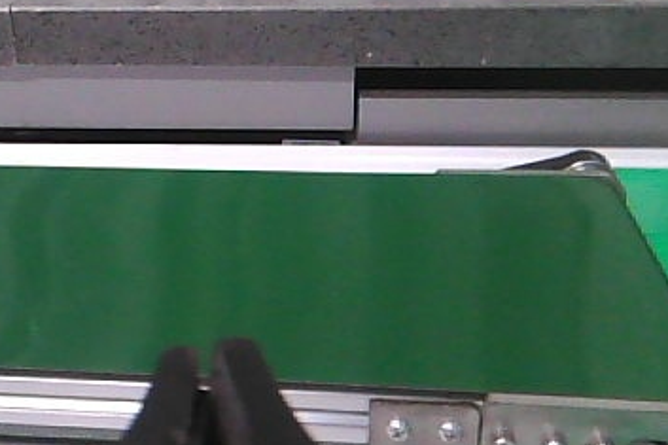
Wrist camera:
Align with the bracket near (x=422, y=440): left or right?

Right

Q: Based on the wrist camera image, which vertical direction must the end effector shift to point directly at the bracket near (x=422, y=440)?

Down

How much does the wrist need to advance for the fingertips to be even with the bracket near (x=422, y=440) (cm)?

14.6 cm

